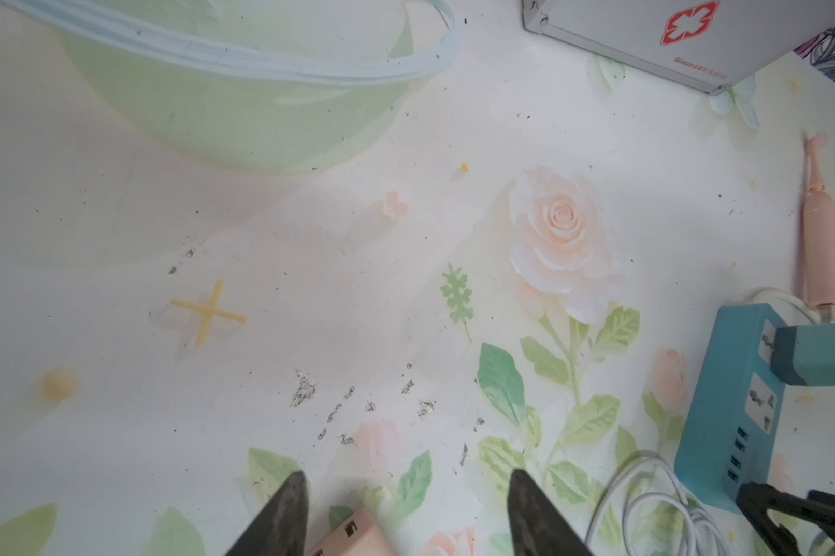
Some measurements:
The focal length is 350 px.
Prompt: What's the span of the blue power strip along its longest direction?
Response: Approx. 165mm.

